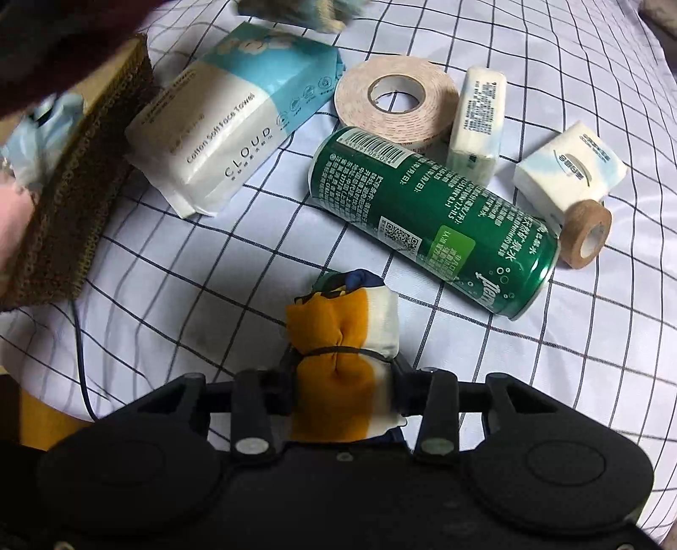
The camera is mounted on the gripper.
distance from camera to the small tan tape roll near 587,231 (inches) = 5.4
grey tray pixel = not in the image
